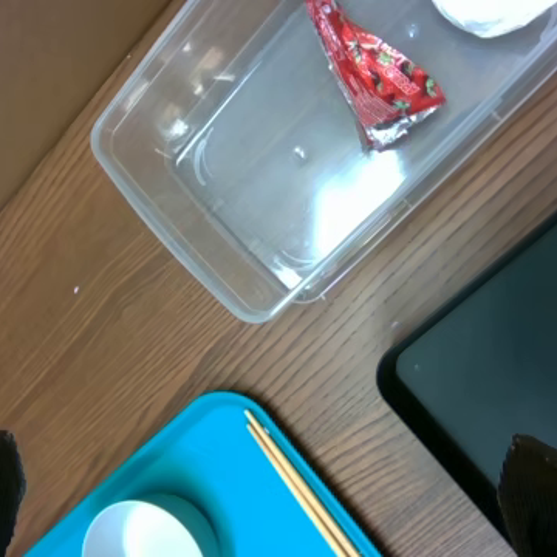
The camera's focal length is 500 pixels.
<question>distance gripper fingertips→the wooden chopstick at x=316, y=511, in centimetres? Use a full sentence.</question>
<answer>The wooden chopstick at x=316, y=511 is located 34.5 cm from the end effector's fingertips.</answer>
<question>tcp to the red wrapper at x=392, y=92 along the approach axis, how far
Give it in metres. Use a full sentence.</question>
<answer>The axial distance from the jaws to the red wrapper at x=392, y=92 is 0.312 m.</answer>
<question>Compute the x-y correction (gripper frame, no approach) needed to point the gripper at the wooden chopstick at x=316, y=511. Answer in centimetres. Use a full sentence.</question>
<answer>To line the gripper up with the wooden chopstick at x=316, y=511 in its own frame, it should move 4.5 cm right and 26.6 cm down.</answer>
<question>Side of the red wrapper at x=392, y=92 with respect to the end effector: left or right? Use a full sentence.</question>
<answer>Aligning the TCP with the red wrapper at x=392, y=92 requires a shift to the right.</answer>
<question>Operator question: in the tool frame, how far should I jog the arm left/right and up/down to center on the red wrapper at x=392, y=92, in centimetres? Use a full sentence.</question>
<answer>The alignment correction needed for the red wrapper at x=392, y=92 in the gripper's own frame is 9.4 cm right and 4.2 cm up.</answer>
